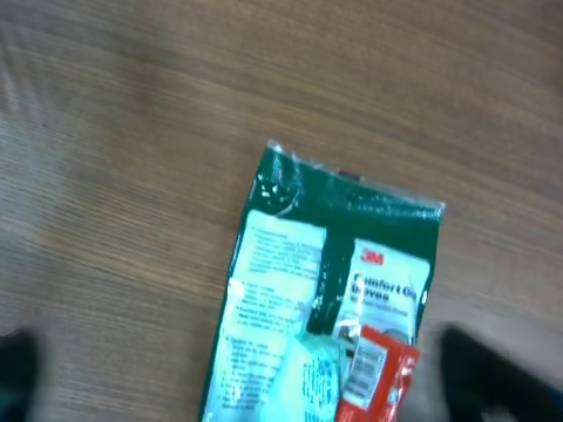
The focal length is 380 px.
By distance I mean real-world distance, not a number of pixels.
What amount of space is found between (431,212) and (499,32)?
0.178 metres

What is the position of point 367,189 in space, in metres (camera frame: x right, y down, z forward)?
(0.057, -0.015, 0.263)

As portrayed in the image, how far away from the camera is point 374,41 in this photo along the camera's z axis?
11.71 inches

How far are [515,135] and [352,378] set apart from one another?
0.791ft

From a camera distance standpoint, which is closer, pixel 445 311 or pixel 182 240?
pixel 182 240

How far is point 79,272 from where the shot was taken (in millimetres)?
213

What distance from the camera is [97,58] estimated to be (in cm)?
23.5

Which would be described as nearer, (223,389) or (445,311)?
(223,389)

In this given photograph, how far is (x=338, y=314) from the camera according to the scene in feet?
0.794

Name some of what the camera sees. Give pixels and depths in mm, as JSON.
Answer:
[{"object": "red tube-like pack", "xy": [377, 375], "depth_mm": 201}, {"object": "green packet", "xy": [330, 281], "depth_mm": 241}]

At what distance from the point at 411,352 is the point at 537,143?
22.2cm

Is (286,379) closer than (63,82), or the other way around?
(286,379)

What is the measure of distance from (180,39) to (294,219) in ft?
0.477

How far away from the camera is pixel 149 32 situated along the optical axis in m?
0.248

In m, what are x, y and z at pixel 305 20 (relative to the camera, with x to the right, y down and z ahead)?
(0.017, -0.141, 0.283)

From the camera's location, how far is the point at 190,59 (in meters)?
0.253

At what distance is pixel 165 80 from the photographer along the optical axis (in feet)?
0.808

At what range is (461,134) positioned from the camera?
306 millimetres
